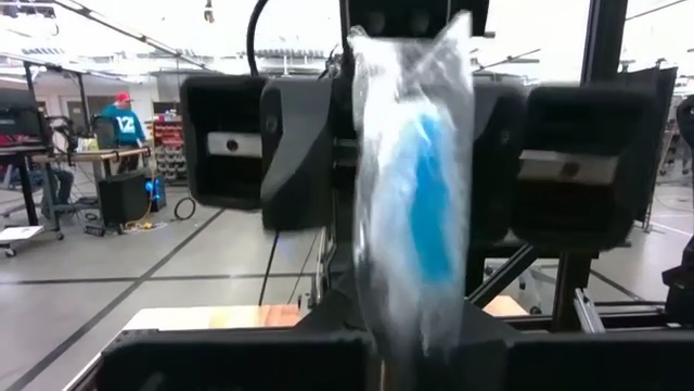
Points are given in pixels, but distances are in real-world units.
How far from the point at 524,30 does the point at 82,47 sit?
5.377 m

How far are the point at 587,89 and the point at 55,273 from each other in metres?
3.737

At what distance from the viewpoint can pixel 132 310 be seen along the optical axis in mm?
2319

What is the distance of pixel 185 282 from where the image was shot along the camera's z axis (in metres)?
2.703

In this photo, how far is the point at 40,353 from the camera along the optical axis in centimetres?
189.1

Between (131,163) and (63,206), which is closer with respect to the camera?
(63,206)

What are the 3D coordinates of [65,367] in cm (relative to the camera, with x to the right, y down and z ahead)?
(-145.5, 86.2, 177.8)

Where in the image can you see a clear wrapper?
[418,206]

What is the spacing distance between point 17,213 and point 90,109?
1685 mm

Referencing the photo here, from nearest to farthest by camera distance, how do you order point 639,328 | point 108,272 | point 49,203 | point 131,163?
point 639,328
point 108,272
point 49,203
point 131,163

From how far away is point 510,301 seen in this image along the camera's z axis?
71.5 cm

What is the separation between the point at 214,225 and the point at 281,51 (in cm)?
238.3

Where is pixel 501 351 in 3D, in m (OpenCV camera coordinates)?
(0.017, 0.017, 0.039)

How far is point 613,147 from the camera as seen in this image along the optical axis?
0.130 m

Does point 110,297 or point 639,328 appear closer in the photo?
point 639,328

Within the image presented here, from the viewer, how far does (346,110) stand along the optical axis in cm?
14.6

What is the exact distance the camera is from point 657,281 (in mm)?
2720

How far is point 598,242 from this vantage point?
134 mm
